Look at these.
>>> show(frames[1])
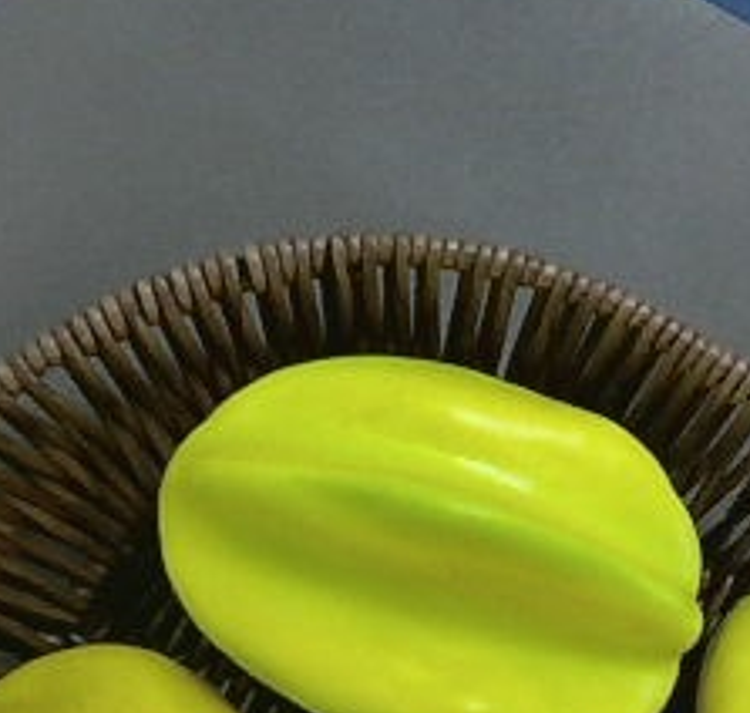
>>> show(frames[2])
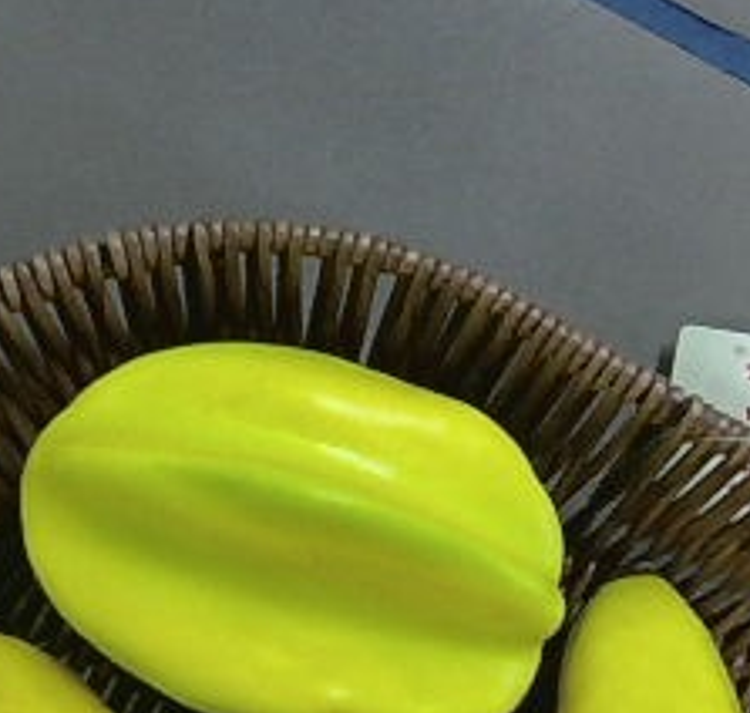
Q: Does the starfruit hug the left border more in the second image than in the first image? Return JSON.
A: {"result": "yes"}
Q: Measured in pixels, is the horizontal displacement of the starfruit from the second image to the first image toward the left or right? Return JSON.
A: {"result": "right"}
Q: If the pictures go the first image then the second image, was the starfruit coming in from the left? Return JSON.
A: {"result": "no"}
